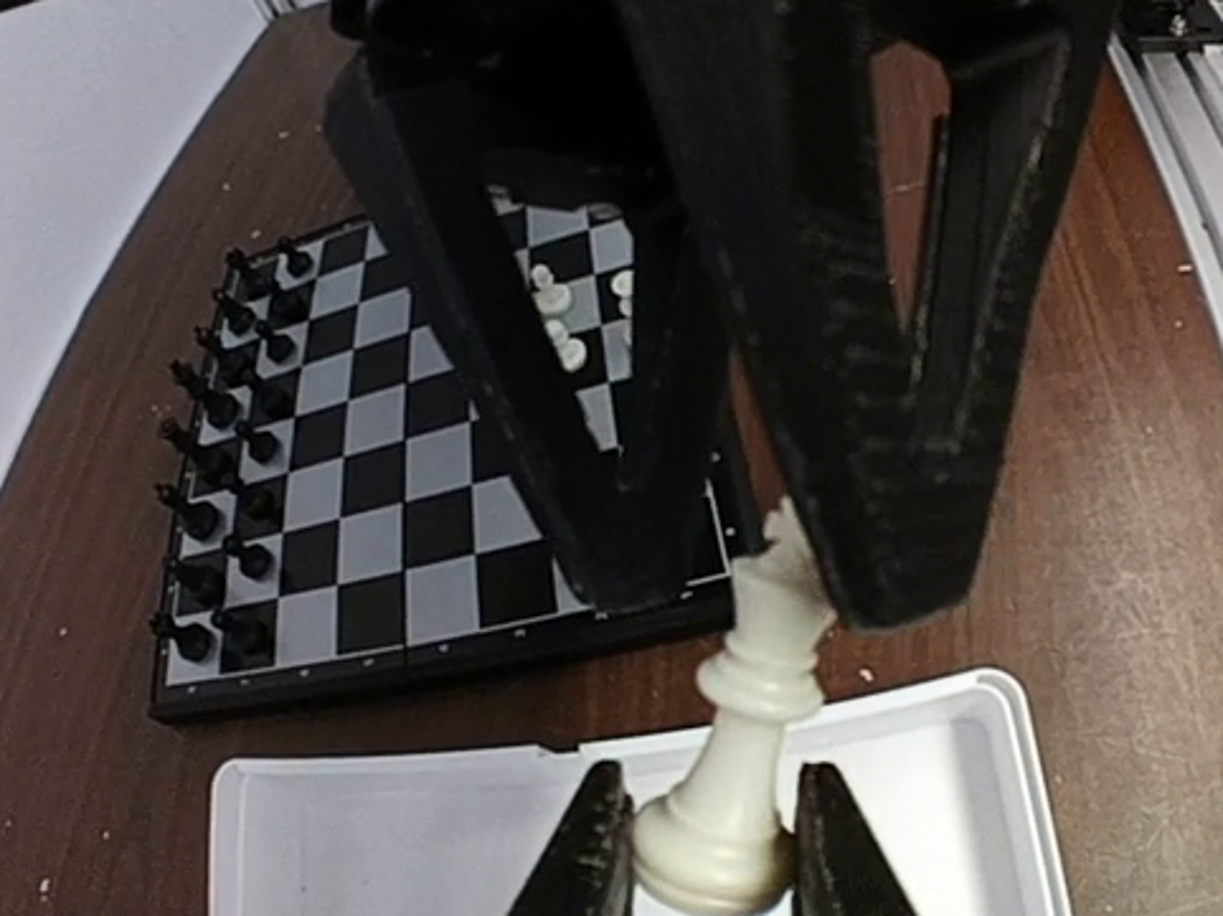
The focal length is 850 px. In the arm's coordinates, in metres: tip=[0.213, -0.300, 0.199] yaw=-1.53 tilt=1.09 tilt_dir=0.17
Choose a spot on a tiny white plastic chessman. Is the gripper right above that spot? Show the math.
Tiny white plastic chessman: pixel (714, 843)
Going straight down, the gripper lands at: (716, 803)
Gap right in the image ≈ 0.003 m
Gap up in the image ≈ -0.006 m
Image right, in the arm's axes = (cos(yaw), sin(yaw)) = (cos(-1.53), sin(-1.53)) = (0.041, -0.999)
Image up, in the arm's axes = (-sin(yaw), cos(yaw)) = (0.999, 0.041)
Move = gap right * image right + gap up * image up = 0.003 * (0.041, -0.999) + (-0.006) * (0.999, 0.041) = (-0.006, -0.003) m
New position = tip + move = (0.213, -0.300) + (-0.006, -0.003) = (0.207, -0.303) m
Distance to move = sqrt((-0.006)^2 + (-0.003)^2) = 0.007 m
Lined up (within 0.02 m)? 0.007 < 0.02, so yes
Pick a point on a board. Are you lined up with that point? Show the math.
Board: pixel (414, 574)
Going straight down, the gripper lands at: (716, 803)
Gap right in the image ≈ -0.163 m
Gap up in the image ≈ 0.111 m
Image right, in the arm's axes = (cos(yaw), sin(yaw)) = (cos(-1.53), sin(-1.53)) = (0.041, -0.999)
Image up, in the arm's axes = (-sin(yaw), cos(yaw)) = (0.999, 0.041)
Move = gap right * image right + gap up * image up = -0.163 * (0.041, -0.999) + 0.111 * (0.999, 0.041) = (0.104, 0.167) m
New position = tip + move = (0.213, -0.300) + (0.104, 0.167) = (0.317, -0.133) m
Distance to move = sqrt(0.104^2 + 0.167^2) = 0.197 m
Lined up (within 0.02 m)? 0.197 >= 0.02, so no
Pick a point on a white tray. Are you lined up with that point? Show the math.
White tray: pixel (331, 848)
Going straight down, the gripper lands at: (716, 803)
Gap right in the image ≈ -0.193 m
Gap up in the image ≈ -0.001 m
Image right, in the arm's axes = (cos(yaw), sin(yaw)) = (cos(-1.53), sin(-1.53)) = (0.041, -0.999)
Image up, in the arm's axes = (-sin(yaw), cos(yaw)) = (0.999, 0.041)
Move = gap right * image right + gap up * image up = -0.193 * (0.041, -0.999) + (-0.001) * (0.999, 0.041) = (-0.009, 0.193) m
New position = tip + move = (0.213, -0.300) + (-0.009, 0.193) = (0.204, -0.107) m
Distance to move = sqrt((-0.009)^2 + 0.193^2) = 0.193 m
Lined up (within 0.02 m)? 0.193 >= 0.02, so no
